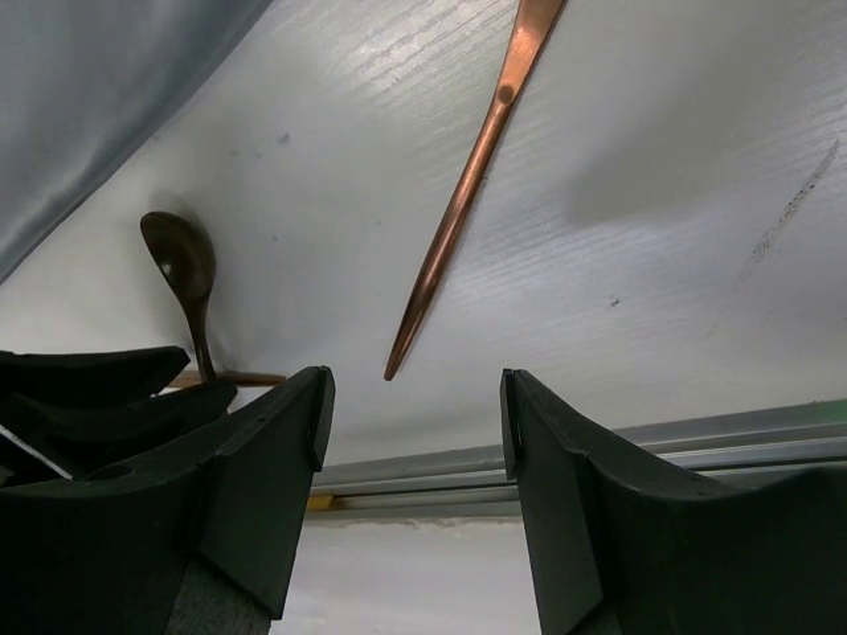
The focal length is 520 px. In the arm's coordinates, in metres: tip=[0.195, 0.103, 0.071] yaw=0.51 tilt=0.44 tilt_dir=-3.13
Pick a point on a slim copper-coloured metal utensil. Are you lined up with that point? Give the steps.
Slim copper-coloured metal utensil: pixel (463, 199)
Going straight down, the gripper lands at: (483, 271)
Gap right in the picture ≈ -0.008 m
Gap up in the picture ≈ 0.029 m
Picture right, in the arm's axes = (cos(yaw), sin(yaw)) = (cos(0.51), sin(0.51)) = (0.873, 0.488)
Picture up, in the arm's axes = (-sin(yaw), cos(yaw)) = (-0.488, 0.873)
Move = gap right · picture right + gap up · picture up = -0.008 · (0.873, 0.488) + 0.029 · (-0.488, 0.873) = (-0.021, 0.021) m
Goal = tip + move = (0.195, 0.103) + (-0.021, 0.021) = (0.174, 0.124) m
Distance to move = √((-0.021)² + 0.021²) = 0.030 m
Lined up (within 0.02 m)? 0.030 ≥ 0.02, so no
